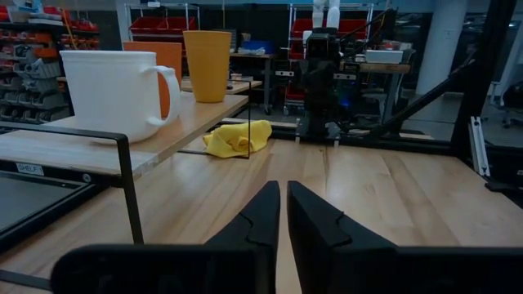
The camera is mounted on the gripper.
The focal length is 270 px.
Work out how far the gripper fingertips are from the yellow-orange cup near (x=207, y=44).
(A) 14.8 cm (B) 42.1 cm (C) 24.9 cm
(B) 42.1 cm
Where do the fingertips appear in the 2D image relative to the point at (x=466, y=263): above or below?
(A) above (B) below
(A) above
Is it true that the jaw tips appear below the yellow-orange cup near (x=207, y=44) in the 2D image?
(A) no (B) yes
(B) yes
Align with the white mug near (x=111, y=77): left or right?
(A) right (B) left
(B) left
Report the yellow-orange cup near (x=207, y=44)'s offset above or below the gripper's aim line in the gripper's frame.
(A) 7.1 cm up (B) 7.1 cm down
(A) 7.1 cm up
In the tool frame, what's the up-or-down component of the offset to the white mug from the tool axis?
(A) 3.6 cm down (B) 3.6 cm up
(B) 3.6 cm up
